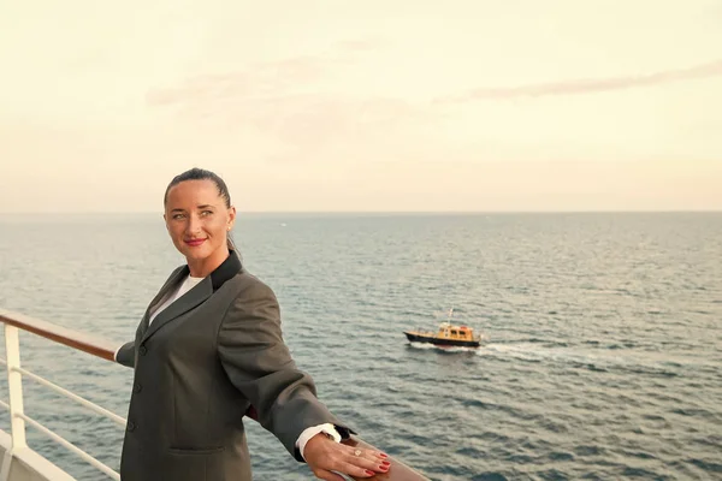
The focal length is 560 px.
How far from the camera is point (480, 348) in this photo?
38.8m

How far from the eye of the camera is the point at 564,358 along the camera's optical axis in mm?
36969

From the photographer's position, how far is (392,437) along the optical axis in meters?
24.6

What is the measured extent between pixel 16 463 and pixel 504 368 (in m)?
34.3

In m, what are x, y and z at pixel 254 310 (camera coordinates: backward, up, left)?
(-1.36, -0.17, 0.26)

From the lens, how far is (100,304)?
52.4 m

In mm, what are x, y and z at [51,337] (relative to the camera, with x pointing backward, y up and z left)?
(-2486, -428, 1369)

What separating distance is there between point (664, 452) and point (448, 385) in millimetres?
11219

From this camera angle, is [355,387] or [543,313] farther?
[543,313]

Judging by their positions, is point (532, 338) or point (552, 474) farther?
point (532, 338)

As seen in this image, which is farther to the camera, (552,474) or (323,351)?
(323,351)

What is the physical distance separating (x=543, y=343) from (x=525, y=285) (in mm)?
29798

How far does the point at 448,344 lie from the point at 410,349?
260 centimetres

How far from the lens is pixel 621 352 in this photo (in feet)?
128

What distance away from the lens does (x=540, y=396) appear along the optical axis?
30.0 m

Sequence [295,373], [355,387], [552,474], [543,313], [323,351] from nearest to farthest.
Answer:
[295,373] < [552,474] < [355,387] < [323,351] < [543,313]

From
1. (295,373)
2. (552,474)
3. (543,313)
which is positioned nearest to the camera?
(295,373)

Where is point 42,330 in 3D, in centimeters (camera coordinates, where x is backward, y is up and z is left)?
(-254, -40, 144)

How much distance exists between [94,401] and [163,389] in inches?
1129

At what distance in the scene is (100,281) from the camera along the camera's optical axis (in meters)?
68.0

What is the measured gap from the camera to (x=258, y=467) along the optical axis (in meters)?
21.4

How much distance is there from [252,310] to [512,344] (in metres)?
40.9

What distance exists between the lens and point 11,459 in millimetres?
3168
